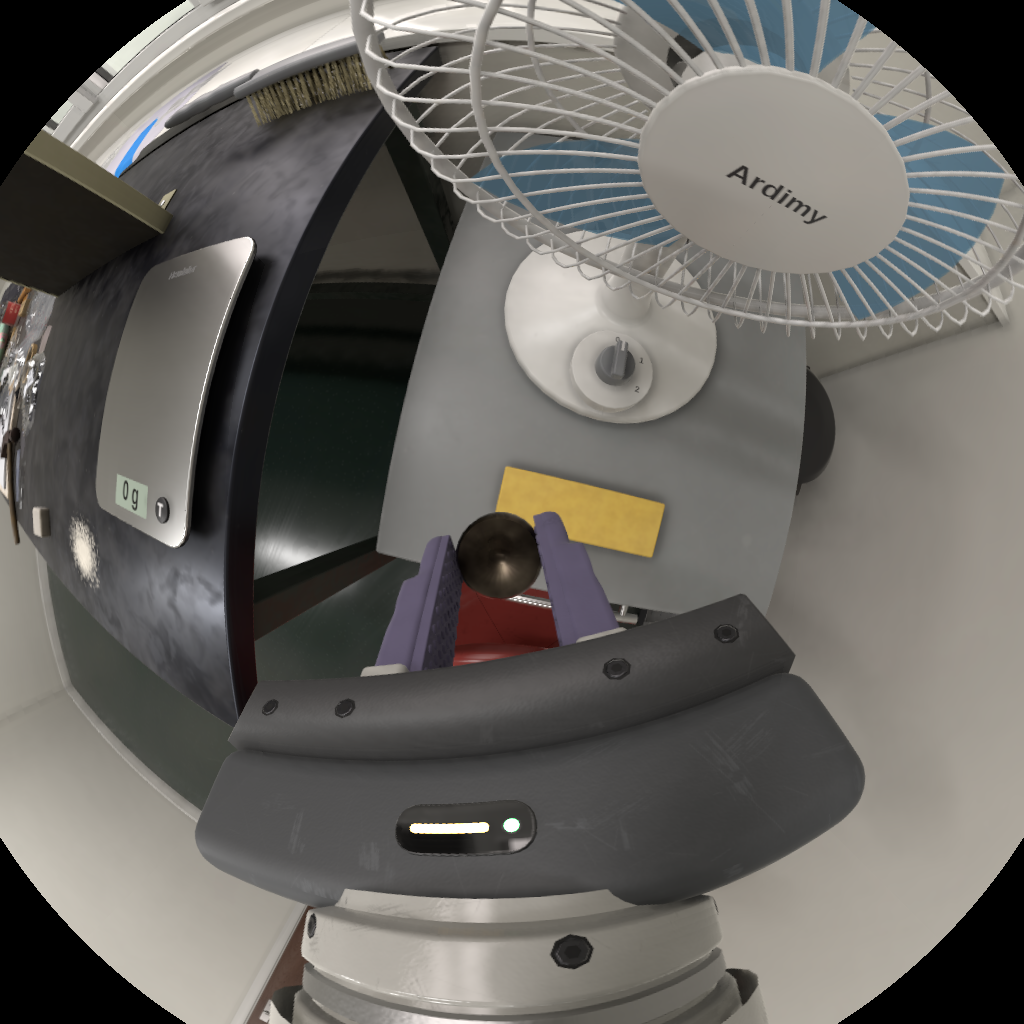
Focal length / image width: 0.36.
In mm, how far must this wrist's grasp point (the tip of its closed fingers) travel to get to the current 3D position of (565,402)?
194

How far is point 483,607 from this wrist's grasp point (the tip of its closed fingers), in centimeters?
65.6

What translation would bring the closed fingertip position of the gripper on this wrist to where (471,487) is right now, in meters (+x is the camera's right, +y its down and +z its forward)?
(-0.030, -0.036, 0.174)

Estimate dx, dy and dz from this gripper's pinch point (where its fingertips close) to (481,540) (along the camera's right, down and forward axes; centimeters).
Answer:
(-0.6, -0.2, -0.6)

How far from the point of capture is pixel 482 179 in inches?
3.46

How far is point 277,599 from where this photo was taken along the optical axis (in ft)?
0.964

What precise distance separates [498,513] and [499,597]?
0.035 metres

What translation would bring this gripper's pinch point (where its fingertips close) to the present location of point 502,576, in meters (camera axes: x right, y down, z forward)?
(0.003, 0.012, -0.005)

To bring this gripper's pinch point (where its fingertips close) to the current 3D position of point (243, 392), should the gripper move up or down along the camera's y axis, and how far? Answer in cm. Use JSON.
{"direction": "up", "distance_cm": 8.8}

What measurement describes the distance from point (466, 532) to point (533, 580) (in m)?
0.034

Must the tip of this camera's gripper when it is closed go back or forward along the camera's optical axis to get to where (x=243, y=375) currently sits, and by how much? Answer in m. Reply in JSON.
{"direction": "forward", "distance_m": 0.024}

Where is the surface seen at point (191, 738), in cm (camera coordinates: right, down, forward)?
(-162.2, 114.7, 107.9)

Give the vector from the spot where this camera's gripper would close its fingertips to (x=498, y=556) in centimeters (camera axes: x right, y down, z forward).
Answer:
(0.1, 0.4, -0.4)

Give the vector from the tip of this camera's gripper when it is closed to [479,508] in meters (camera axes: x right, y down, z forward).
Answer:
(-0.023, -0.017, 0.176)

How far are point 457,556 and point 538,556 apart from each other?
0.033 meters

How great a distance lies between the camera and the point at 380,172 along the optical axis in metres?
0.383

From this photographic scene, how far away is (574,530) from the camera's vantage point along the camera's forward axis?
312 mm

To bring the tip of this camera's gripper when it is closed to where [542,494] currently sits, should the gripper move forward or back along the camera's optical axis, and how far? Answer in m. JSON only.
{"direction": "forward", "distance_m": 0.158}

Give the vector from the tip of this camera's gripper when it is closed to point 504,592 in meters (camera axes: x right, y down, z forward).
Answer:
(0.003, 0.019, -0.004)

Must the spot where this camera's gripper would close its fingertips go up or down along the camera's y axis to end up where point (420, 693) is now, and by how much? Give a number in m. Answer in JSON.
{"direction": "down", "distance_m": 0.019}
